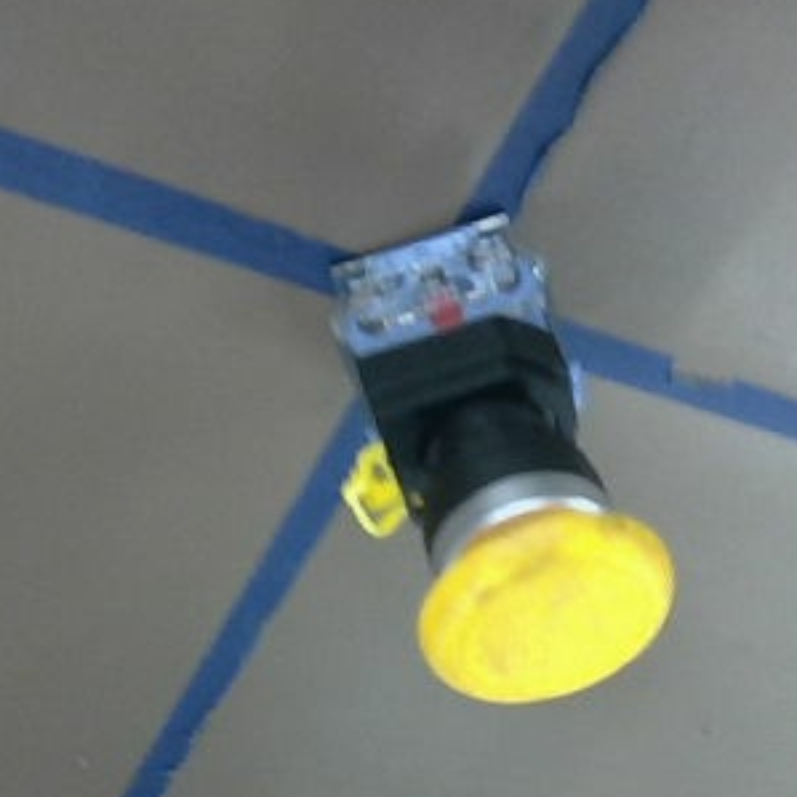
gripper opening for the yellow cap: 4 cm.
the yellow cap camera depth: 17 cm.
